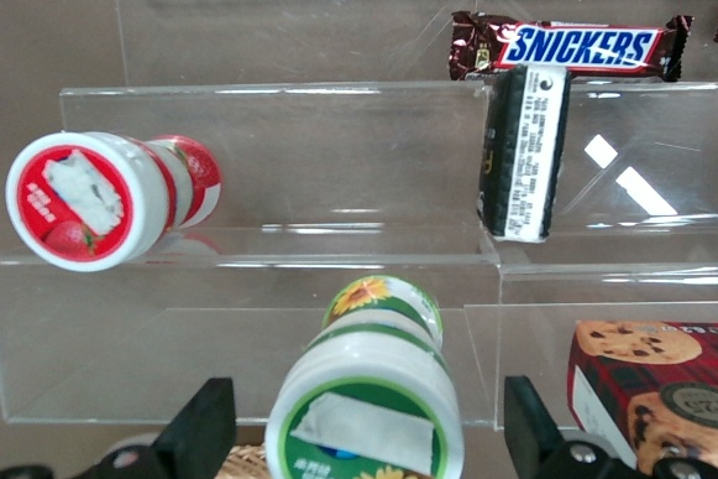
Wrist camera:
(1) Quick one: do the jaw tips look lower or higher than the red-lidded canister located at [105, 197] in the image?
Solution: Lower.
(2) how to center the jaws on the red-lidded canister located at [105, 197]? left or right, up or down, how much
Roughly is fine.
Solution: 103 millimeters to the left, then 58 millimeters up.
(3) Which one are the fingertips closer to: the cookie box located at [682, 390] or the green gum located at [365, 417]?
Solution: The green gum.
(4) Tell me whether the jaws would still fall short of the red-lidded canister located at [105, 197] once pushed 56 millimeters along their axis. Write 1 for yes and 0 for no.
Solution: 0
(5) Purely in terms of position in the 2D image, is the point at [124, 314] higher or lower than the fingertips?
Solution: Higher.
